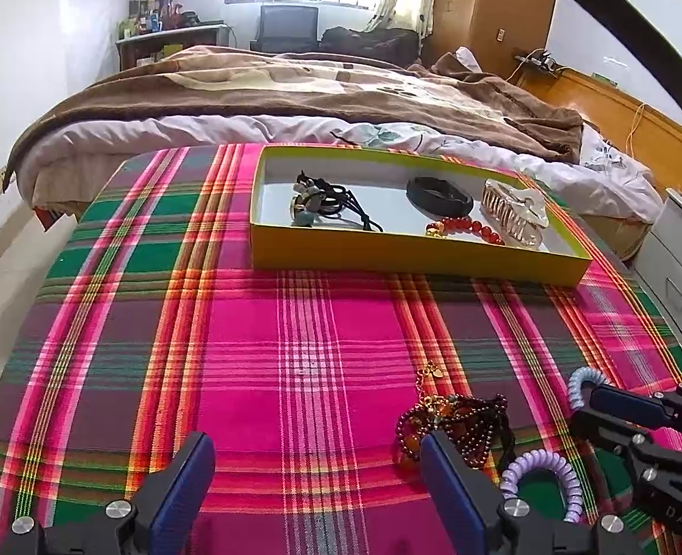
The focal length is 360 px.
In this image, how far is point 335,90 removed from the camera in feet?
3.123

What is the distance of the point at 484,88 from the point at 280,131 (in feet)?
4.588

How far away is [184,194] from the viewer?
30.3 cm

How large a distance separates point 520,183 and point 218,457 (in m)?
0.391

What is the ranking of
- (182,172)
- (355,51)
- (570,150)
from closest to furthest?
(182,172) < (570,150) < (355,51)

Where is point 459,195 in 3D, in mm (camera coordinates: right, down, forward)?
(115, -83, 331)

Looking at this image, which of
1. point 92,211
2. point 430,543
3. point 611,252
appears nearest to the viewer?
point 430,543

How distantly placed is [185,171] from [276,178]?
0.102 meters

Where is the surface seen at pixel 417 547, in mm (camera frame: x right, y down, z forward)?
(34, 108, 113)

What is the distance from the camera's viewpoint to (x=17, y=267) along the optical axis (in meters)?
0.910

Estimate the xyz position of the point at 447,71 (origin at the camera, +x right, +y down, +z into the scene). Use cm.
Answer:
(63.3, -124.8, 181.7)

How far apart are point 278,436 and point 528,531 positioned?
115mm

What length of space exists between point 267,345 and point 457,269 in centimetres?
14.6

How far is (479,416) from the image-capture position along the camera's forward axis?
6.09 inches

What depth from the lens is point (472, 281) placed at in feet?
0.843

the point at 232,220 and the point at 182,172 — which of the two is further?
the point at 182,172

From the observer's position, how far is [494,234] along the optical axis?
29.4 centimetres

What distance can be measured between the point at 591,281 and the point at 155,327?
14.80 inches

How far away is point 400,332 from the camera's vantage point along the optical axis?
20.6 cm

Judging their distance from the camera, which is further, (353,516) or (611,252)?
(611,252)

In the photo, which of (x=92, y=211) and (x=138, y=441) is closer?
(x=138, y=441)

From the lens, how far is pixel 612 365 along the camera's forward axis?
0.214 metres

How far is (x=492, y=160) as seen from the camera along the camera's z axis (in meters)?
0.733
